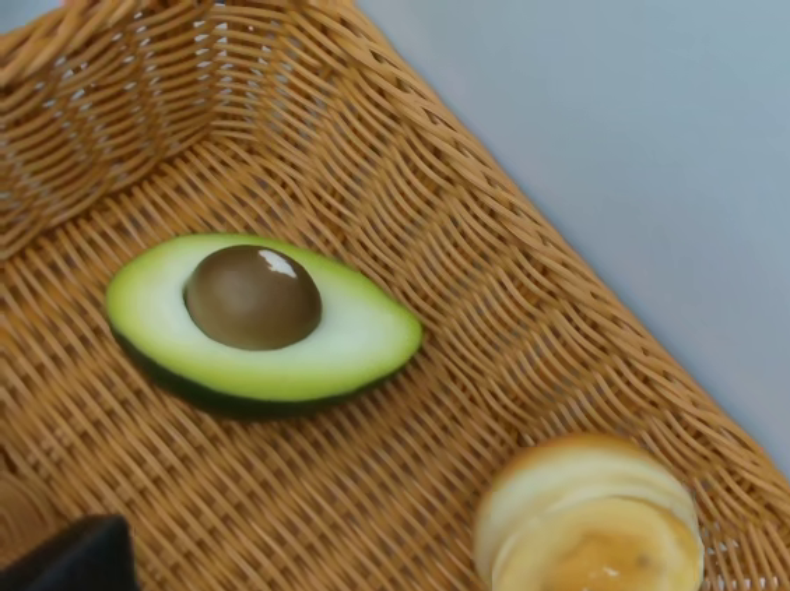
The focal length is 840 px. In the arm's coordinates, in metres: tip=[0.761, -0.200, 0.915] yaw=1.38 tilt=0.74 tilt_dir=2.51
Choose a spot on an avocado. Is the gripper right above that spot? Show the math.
Avocado: at (259, 320)
Spot straight below the gripper: (278, 566)
Gap right in the picture ~ -0.017 m
Gap up in the picture ~ 0.065 m
Picture right, in the arm's axes = (cos(yaw), sin(yaw)) = (cos(1.38), sin(1.38)) = (0.190, 0.982)
Picture up, in the arm's axes = (-sin(yaw), cos(yaw)) = (-0.982, 0.190)
Move = gap right * picture right + gap up * picture up = -0.017 * (0.190, 0.982) + 0.065 * (-0.982, 0.190) = (-0.067, -0.004) m
Target = tip + move = (0.761, -0.200) + (-0.067, -0.004) = (0.694, -0.204) m
Length of the move = sqrt((-0.067)**2 + (-0.004)**2) = 0.067 m
Lined up (within 0.02 m)? 0.067 >= 0.02, so no
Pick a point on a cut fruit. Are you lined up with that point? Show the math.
Cut fruit: at (596, 560)
Spot straight below the gripper: (278, 566)
Gap right in the picture ~ 0.076 m
Gap up in the picture ~ 0.000 m
Picture right, in the arm's axes = (cos(yaw), sin(yaw)) = (cos(1.38), sin(1.38)) = (0.190, 0.982)
Picture up, in the arm's axes = (-sin(yaw), cos(yaw)) = (-0.982, 0.190)
Move = gap right * picture right + gap up * picture up = 0.076 * (0.190, 0.982) + 0.000 * (-0.982, 0.190) = (0.014, 0.075) m
Target = tip + move = (0.761, -0.200) + (0.014, 0.075) = (0.775, -0.125) m
Length of the move = sqrt(0.014**2 + 0.075**2) = 0.076 m
Lined up (within 0.02 m)? 0.076 >= 0.02, so no
